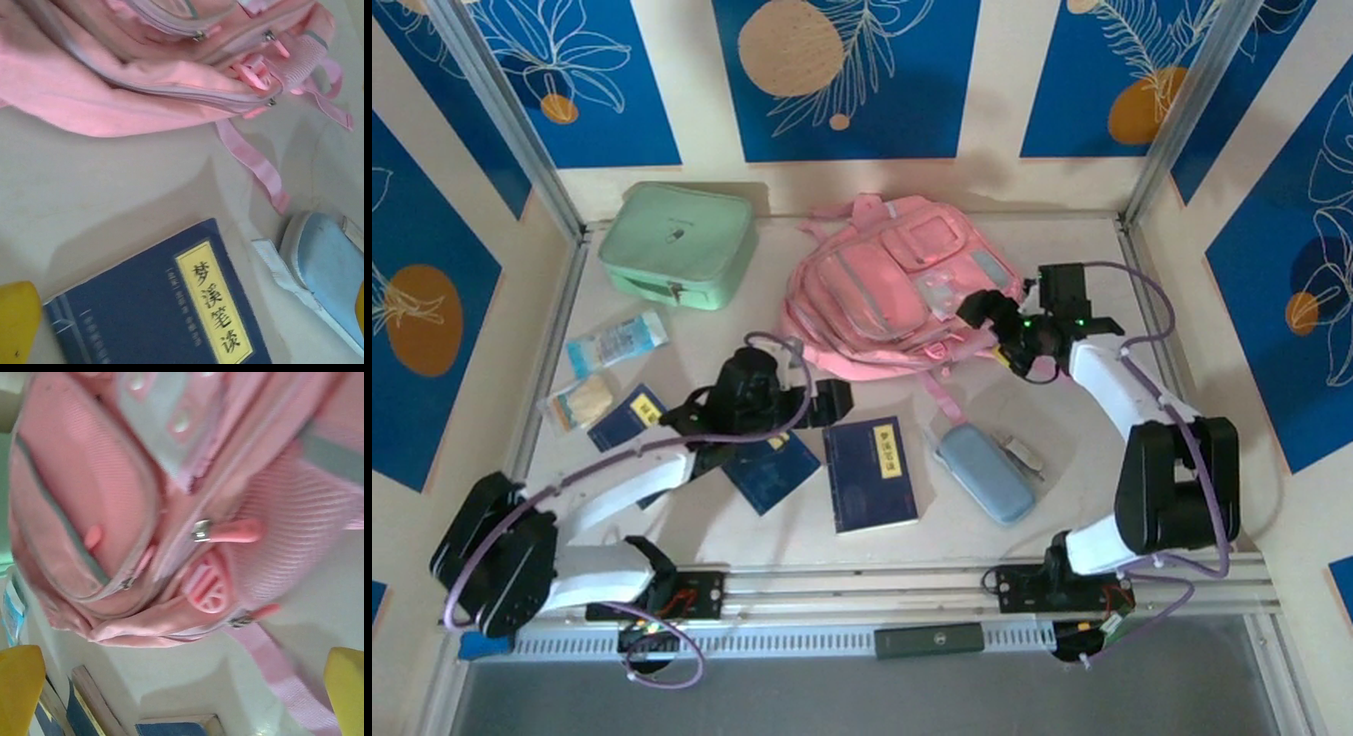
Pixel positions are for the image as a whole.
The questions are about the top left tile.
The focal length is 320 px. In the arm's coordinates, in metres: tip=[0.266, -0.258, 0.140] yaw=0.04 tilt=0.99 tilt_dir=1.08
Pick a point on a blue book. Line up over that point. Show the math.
Blue book: at (168, 316)
Where the gripper would land: (73, 297)
Offset right in the image ≈ 0.064 m
Offset up in the image ≈ -0.013 m
Image right, in the arm's axes = (cos(yaw), sin(yaw)) = (cos(0.04), sin(0.04)) = (0.999, 0.040)
Image up, in the arm's axes = (-sin(yaw), cos(yaw)) = (-0.040, 0.999)
Move = offset right × image right + offset up × image up = 0.064 × (0.999, 0.040) + (-0.013) × (-0.040, 0.999) = (0.064, -0.010) m
New position = tip + move = (0.266, -0.258) + (0.064, -0.010) = (0.330, -0.268) m
Length of the move = √(0.064² + (-0.010)²) = 0.065 m
Lined up already (within 0.02 m)? 0.065 ≥ 0.02, so no
